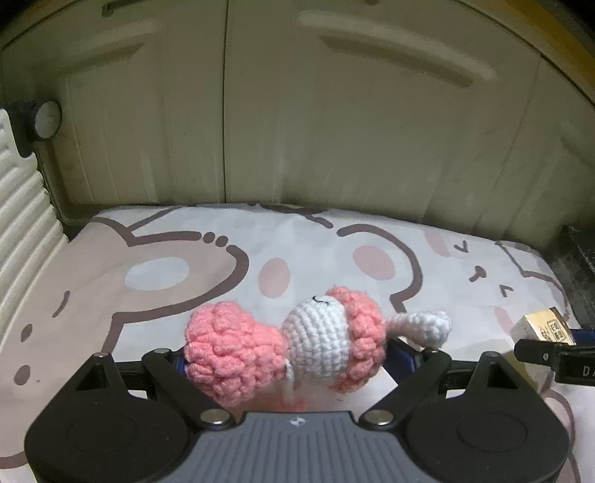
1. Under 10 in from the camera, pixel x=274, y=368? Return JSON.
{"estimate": true}
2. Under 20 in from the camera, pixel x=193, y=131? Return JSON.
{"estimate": true}
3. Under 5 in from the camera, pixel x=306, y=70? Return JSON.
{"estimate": false}
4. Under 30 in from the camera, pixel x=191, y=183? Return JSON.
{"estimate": true}
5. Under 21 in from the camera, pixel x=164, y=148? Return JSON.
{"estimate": true}
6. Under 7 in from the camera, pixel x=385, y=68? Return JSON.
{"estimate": false}
